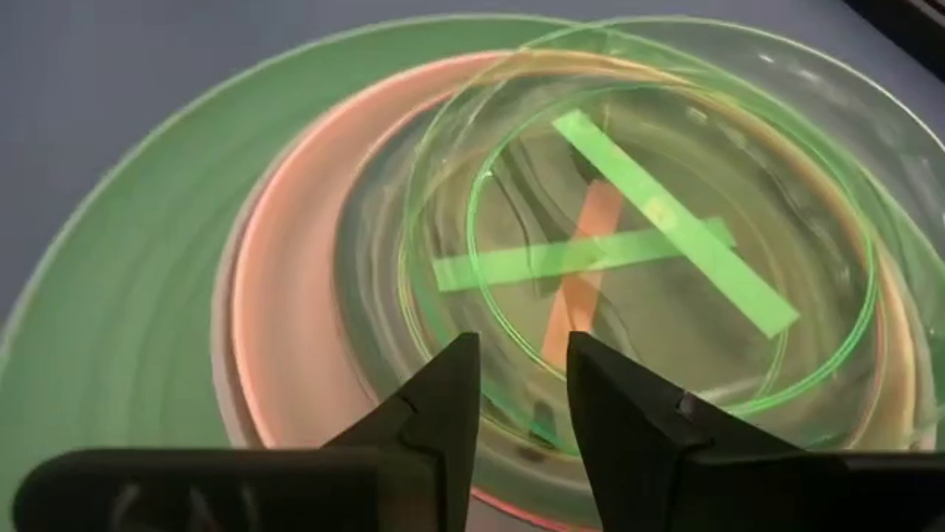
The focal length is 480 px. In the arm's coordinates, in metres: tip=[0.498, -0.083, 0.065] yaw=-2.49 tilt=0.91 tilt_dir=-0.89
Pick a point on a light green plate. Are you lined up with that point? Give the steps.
Light green plate: pixel (133, 325)
Spot straight below the gripper: (515, 385)
Error right in the picture ≈ -0.108 m
Error up in the picture ≈ 0.016 m
Picture right, in the arm's axes = (cos(yaw), sin(yaw)) = (cos(-2.49), sin(-2.49)) = (-0.795, -0.606)
Picture up, in the arm's axes = (-sin(yaw), cos(yaw)) = (0.606, -0.795)
Move = error right · picture right + error up · picture up = -0.108 · (-0.795, -0.606) + 0.016 · (0.606, -0.795) = (0.096, 0.053) m
Goal = tip + move = (0.498, -0.083) + (0.096, 0.053) = (0.594, -0.030) m
Length of the move = √(0.096² + 0.053²) = 0.110 m
Lined up (within 0.02 m)? 0.110 ≥ 0.02, so no
